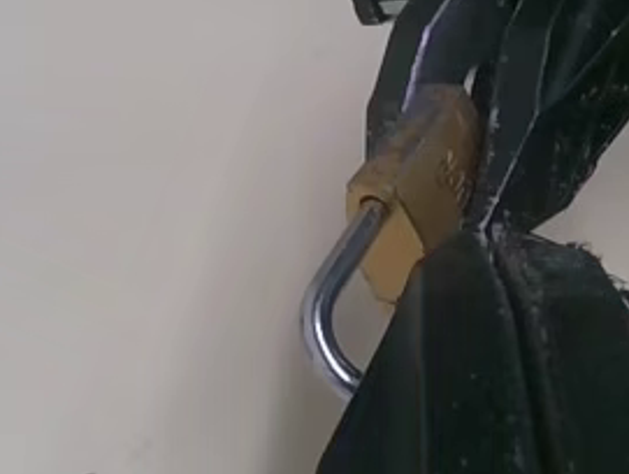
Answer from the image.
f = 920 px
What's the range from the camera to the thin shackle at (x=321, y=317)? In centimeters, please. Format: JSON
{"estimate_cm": 10}
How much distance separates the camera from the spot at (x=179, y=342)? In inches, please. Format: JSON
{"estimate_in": 10}
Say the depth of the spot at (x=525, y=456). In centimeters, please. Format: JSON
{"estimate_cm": 6}
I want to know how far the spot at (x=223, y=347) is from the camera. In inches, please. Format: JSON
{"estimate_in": 10}
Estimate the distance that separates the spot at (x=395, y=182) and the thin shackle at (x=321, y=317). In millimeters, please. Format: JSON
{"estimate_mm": 18}
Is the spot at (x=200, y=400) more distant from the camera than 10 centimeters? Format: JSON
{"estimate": true}
